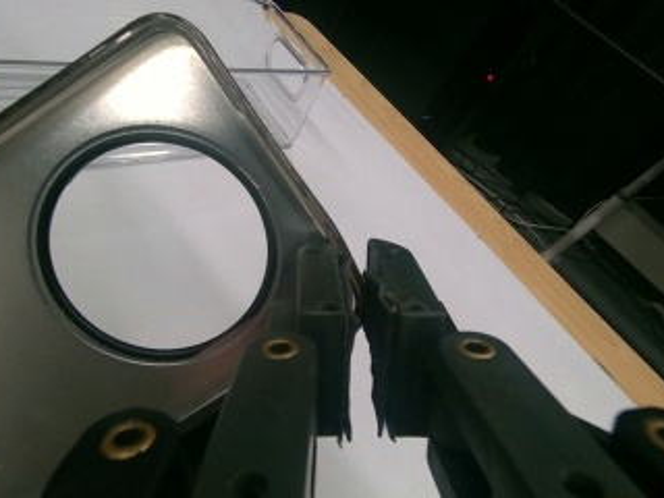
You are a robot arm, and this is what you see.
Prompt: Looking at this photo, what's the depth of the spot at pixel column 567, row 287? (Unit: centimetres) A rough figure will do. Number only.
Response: 46

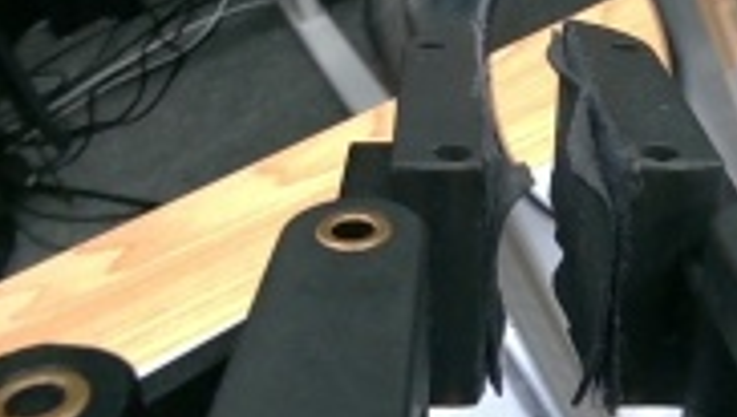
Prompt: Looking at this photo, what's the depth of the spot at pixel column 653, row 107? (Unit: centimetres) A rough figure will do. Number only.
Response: 9

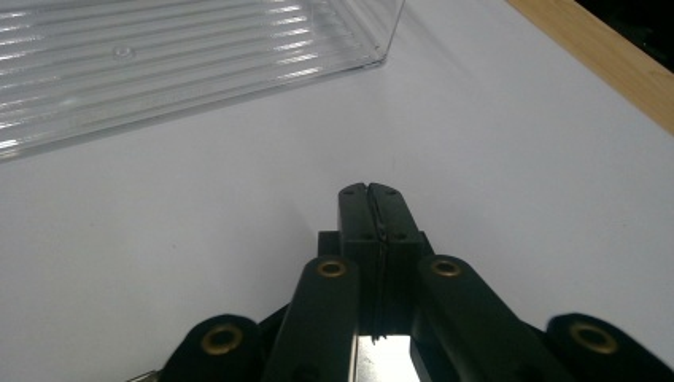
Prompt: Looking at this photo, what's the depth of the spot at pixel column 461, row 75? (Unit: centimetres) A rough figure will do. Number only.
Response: 19

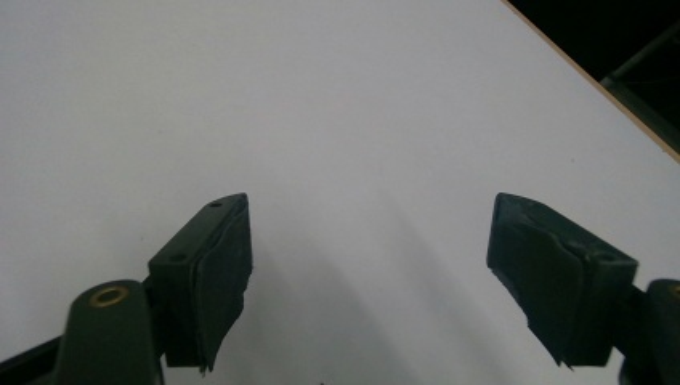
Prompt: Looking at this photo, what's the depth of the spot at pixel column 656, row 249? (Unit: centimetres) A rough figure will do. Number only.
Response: 22

